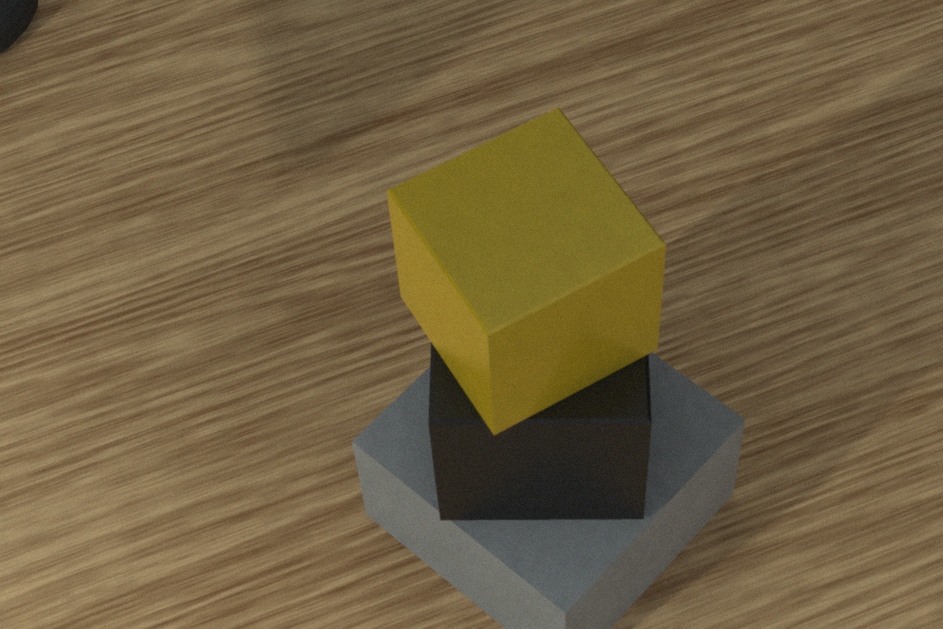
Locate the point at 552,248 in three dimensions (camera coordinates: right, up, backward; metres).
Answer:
(0.014, 0.012, -0.335)

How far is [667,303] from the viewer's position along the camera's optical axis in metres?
0.465

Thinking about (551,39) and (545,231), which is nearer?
(545,231)

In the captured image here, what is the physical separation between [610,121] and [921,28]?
3.58 inches

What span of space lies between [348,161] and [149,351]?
0.075 metres

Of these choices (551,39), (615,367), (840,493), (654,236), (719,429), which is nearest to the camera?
(654,236)

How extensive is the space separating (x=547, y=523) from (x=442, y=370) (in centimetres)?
4.9

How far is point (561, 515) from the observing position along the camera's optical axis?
1.287 feet

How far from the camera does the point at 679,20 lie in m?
0.515

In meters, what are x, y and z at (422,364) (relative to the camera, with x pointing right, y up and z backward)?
(-0.012, -0.012, -0.459)

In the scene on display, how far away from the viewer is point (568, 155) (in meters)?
0.346

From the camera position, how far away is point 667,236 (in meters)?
0.476

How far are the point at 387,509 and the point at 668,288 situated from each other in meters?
0.096

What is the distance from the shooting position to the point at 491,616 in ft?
1.383

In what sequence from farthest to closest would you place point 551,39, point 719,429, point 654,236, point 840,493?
point 551,39, point 840,493, point 719,429, point 654,236

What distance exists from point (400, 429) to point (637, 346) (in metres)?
0.070

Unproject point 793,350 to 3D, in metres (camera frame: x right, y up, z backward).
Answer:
(0.079, -0.009, -0.456)

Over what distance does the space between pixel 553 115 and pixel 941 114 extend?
0.180 m

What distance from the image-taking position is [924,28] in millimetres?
510

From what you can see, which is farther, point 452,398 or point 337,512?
point 337,512

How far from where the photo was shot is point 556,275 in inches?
13.06

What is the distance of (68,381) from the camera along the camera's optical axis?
0.460m

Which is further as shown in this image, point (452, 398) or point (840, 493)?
point (840, 493)
